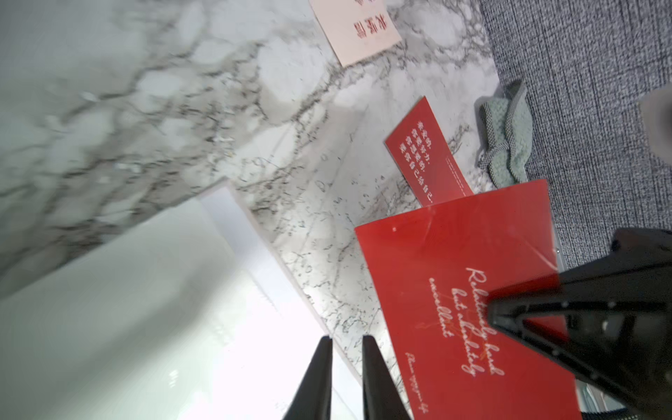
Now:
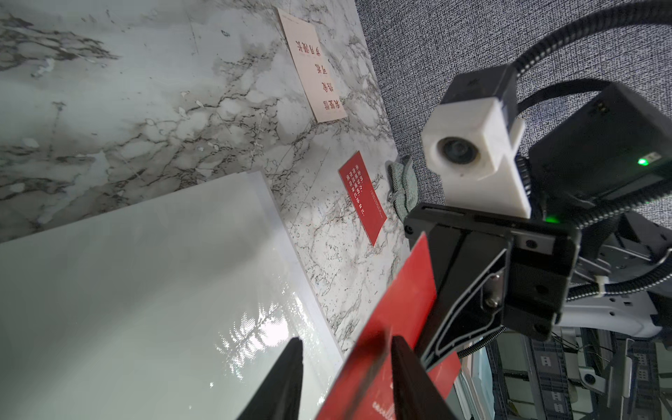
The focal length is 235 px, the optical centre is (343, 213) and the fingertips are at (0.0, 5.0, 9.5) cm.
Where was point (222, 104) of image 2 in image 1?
[140, 86]
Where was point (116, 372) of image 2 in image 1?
out of view
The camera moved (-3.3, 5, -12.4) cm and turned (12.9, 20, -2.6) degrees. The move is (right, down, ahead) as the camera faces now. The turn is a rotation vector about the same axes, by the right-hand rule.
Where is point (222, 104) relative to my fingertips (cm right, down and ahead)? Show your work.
Match in image 1: (140, 86)
Lens distortion: small
Corrected for the turn = (140, 86) rotated by (-12.9, -20, 2.6) degrees = (-19, 92)
Shift in x = -19 - 222 = -241 px
Pixels from centre = -19 - 343 = -362 px
Depth = (focal length * move right - pixels from centre * move ahead) / shift = (235 * (-3.3) - (-362) * (-12.4)) / (-241) = (-775.5 - 4488.8) / (-241) = -5264.3 / (-241) = 21.8 cm
Right of the camera: about -11.2 cm
Down from the camera: about -9.6 cm
Offset = (right, down, depth) - fingertips = (-11.2, -9.6, 21.8) - (0.0, 5.0, 9.5) = (-11.2, -14.6, 12.3) cm
Between the fingers? no
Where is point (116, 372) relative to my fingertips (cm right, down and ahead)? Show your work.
Match in image 1: out of view, so can't triangulate
Estimated depth: about 11.9 cm
Right of the camera: about -11.6 cm
Down from the camera: about 7.5 cm
Offset = (right, down, depth) - fingertips = (-11.6, 7.5, 11.9) - (0.0, 5.0, 9.5) = (-11.6, 2.5, 2.4) cm
Between the fingers? no
